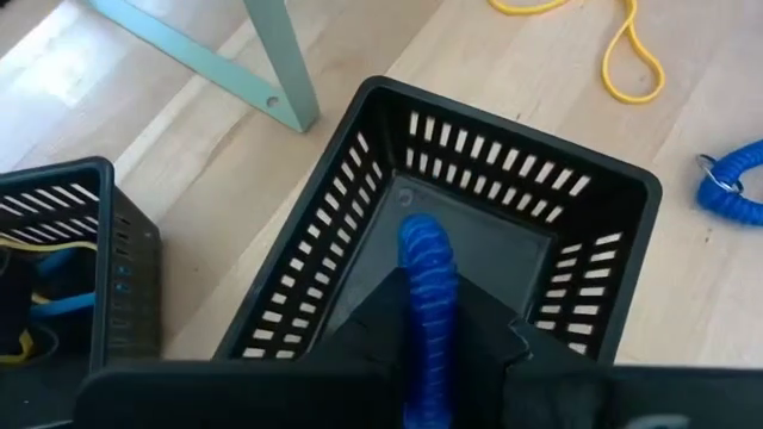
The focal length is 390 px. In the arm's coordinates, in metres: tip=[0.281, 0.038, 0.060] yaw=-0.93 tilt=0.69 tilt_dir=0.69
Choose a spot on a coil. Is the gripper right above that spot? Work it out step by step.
Coil: at (423, 299)
Where the gripper would land: (420, 285)
Offset right in the picture ≈ -0.001 m
Offset up in the picture ≈ -0.007 m
Picture right, in the arm's axes = (cos(yaw), sin(yaw)) = (cos(-0.93), sin(-0.93)) = (0.598, -0.802)
Picture up, in the arm's axes = (-sin(yaw), cos(yaw)) = (0.802, 0.598)
Move = offset right × picture right + offset up × picture up = -0.001 × (0.598, -0.802) + (-0.007) × (0.802, 0.598) = (-0.006, -0.003) m
Target = tip + move = (0.281, 0.038) + (-0.006, -0.003) = (0.275, 0.035) m
Length of the move = √((-0.006)² + (-0.003)²) = 0.007 m
Lined up (within 0.02 m)? 0.007 < 0.02, so yes
